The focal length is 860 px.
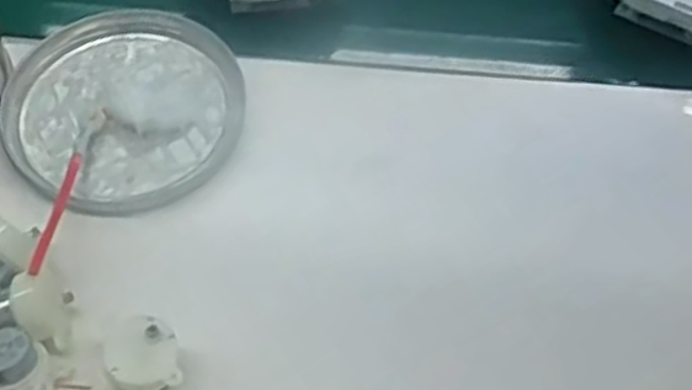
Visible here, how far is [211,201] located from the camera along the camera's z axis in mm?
436

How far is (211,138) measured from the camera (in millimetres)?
457

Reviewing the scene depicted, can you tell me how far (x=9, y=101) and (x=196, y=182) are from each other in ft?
0.377

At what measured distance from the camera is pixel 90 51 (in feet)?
1.580

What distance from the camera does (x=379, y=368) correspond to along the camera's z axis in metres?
0.398

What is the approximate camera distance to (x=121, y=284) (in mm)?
412

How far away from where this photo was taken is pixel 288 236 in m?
0.433

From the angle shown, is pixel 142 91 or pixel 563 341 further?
pixel 142 91

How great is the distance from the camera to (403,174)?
0.450m

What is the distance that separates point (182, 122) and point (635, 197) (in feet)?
0.768

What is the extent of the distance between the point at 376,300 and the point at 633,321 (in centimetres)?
11.8

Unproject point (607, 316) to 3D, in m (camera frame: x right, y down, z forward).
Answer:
(0.120, 0.056, 0.412)

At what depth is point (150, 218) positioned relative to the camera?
0.426 meters

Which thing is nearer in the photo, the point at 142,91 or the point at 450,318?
the point at 450,318

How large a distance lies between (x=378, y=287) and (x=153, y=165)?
0.133m

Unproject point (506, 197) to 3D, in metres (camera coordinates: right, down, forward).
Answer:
(0.080, 0.001, 0.445)

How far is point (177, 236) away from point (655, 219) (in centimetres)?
23.4

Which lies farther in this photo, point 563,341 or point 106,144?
point 106,144

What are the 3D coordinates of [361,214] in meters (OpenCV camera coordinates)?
(0.007, 0.010, 0.438)

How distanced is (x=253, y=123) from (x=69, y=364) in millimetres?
158

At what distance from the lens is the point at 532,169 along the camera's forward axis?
1.476 feet
